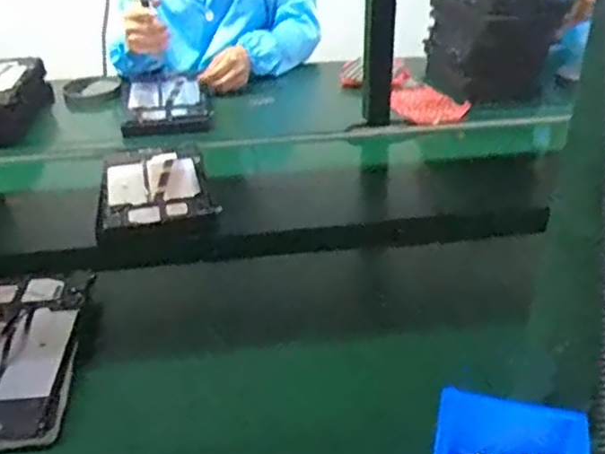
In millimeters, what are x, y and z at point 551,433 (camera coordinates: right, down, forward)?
(188, 156, 499)

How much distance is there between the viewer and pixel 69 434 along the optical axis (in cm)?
57.3

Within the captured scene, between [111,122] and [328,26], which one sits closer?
[111,122]

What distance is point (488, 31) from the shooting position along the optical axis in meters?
1.164

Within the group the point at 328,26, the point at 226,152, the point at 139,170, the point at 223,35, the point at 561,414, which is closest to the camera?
the point at 561,414

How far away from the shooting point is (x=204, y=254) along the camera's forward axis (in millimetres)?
834

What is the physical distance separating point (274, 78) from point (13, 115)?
0.502 meters

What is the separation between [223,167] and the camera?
110.8cm

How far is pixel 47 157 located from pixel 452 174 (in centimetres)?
69.8

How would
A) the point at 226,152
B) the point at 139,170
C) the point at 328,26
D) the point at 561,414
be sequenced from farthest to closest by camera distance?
the point at 328,26 > the point at 226,152 > the point at 139,170 > the point at 561,414

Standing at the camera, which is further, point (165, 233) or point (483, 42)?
point (483, 42)

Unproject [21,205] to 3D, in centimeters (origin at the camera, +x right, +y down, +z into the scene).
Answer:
(-45.4, -3.6, 104.5)

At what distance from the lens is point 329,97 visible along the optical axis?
133.3 cm

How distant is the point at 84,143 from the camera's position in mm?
1141

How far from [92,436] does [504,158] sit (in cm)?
81.4

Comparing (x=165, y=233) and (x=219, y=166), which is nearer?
(x=165, y=233)

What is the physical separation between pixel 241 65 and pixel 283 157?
0.803ft

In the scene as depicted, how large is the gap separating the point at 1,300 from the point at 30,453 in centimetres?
22.0

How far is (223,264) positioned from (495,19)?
68.7 centimetres

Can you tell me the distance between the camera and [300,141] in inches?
44.97

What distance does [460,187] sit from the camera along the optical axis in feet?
3.669

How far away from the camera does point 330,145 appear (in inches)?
44.16

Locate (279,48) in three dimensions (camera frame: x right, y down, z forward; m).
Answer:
(-0.046, -0.358, 1.311)
